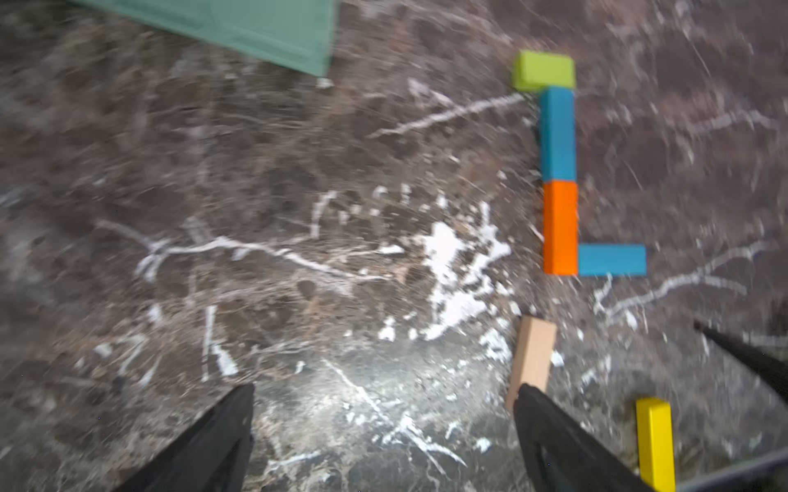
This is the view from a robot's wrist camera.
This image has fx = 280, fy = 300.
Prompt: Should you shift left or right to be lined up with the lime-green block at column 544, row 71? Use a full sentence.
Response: To grasp the lime-green block at column 544, row 71, the jaws have to slide right.

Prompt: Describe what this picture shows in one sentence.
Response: Dark gripper fingers hover over a brown marbled surface holding several colourful rectangular blocks, with part of a flat green object at the top edge.

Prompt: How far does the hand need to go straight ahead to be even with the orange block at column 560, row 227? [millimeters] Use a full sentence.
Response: Along the tool axis, the orange block at column 560, row 227 sits beyond the tool tip by 193 millimeters.

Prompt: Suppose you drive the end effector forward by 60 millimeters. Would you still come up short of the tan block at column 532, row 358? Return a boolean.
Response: True

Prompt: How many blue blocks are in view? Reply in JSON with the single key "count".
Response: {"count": 2}

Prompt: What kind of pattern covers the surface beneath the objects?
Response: Brown marbling with white veins

